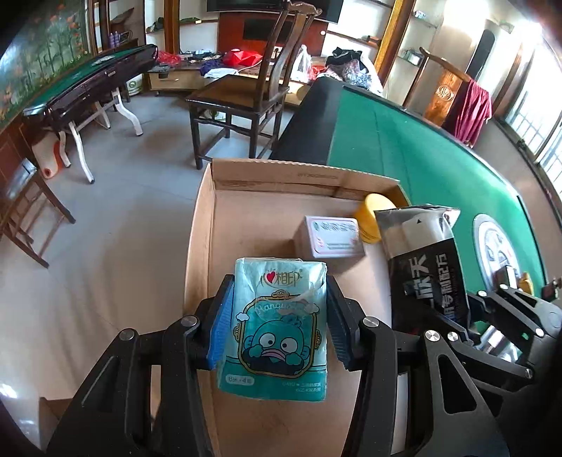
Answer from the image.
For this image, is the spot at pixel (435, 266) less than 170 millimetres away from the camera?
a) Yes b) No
a
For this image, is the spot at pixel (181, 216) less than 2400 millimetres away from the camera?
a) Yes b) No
a
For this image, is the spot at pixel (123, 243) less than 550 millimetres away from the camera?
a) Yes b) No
b
